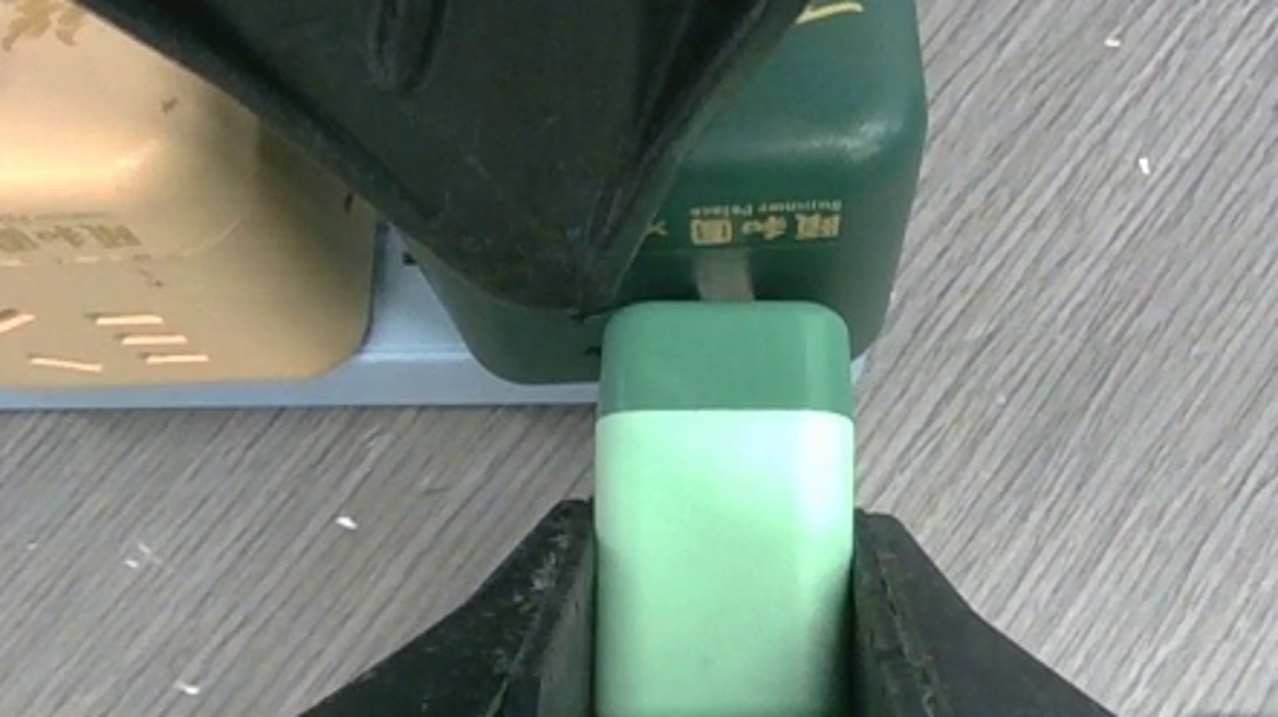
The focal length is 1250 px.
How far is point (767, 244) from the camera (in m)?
0.127
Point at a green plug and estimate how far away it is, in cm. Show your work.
Pixel: (727, 498)
Edges: (597, 523), (851, 523)
Span in pixels = 851 - 597 = 254 px
Actual span ≈ 2.5 cm
Depth = focal length × actual span / span in pixels = 1250 × 2.5 / 254 = 12.3 cm
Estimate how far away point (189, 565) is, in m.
0.198
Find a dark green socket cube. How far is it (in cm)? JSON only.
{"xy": [796, 180], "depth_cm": 11.9}
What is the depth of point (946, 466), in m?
0.199
